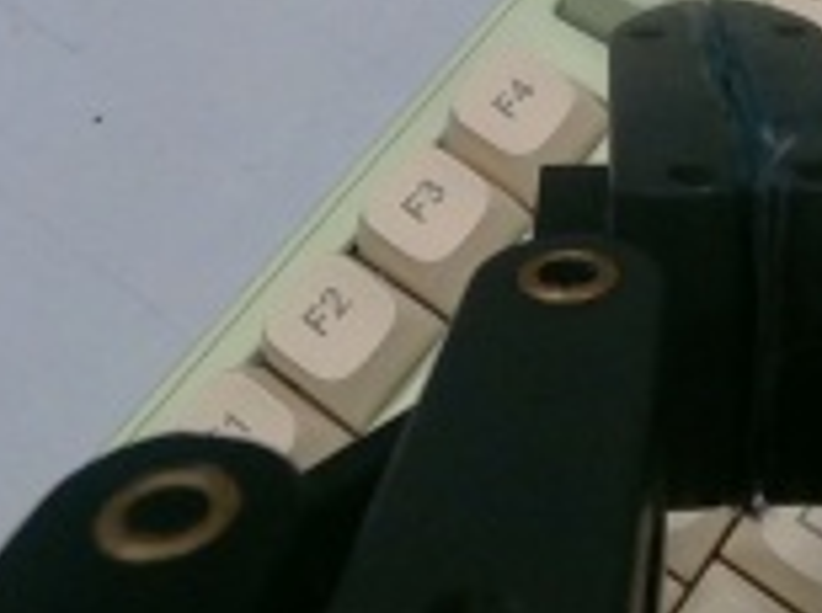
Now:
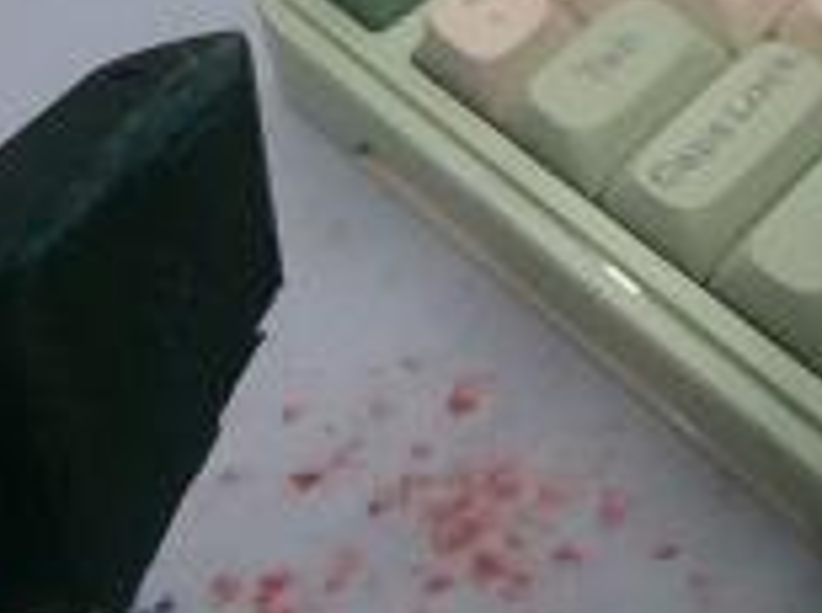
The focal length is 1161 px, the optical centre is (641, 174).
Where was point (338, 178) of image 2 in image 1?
out of view
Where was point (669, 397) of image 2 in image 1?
out of view
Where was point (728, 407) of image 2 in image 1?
out of view
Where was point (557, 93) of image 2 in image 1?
out of view
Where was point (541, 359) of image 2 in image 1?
out of view
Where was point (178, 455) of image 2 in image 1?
on the gripper
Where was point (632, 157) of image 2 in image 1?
out of view
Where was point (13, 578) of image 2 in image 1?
on the gripper
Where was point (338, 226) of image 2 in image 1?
out of view
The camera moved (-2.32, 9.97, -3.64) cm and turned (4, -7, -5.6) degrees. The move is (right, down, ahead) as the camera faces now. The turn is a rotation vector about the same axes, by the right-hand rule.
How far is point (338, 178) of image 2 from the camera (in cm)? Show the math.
Match in image 1: out of view, so can't triangulate
Estimated depth ≈ 19.4 cm
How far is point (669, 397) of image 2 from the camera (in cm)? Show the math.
Match in image 1: out of view, so can't triangulate
Estimated depth ≈ 14.7 cm
